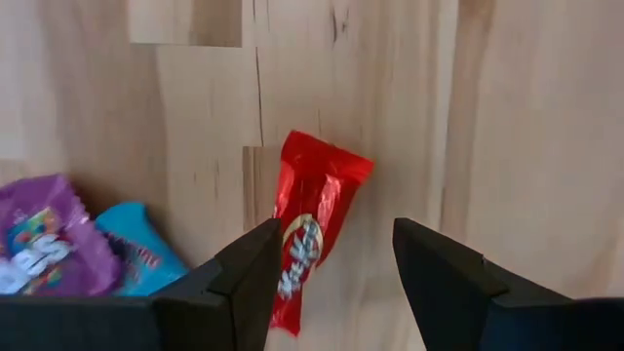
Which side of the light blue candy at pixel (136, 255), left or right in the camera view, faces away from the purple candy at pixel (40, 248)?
right
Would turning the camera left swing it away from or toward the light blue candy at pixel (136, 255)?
toward
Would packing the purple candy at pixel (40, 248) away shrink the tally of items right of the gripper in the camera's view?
no
